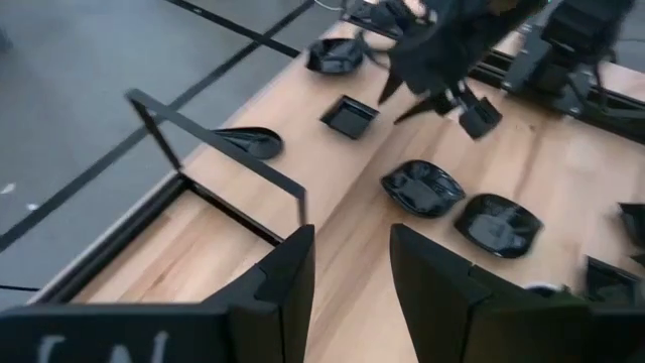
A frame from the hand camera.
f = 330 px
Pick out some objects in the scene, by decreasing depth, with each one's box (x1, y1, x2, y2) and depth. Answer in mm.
- black oval dish: [306, 38, 364, 76], 485 mm
- black square tray: [320, 95, 379, 140], 452 mm
- black oval dish: [213, 127, 283, 159], 428 mm
- black oval dish: [381, 160, 466, 218], 425 mm
- black oval dish: [455, 194, 543, 258], 396 mm
- black metal frame: [32, 90, 307, 304], 377 mm

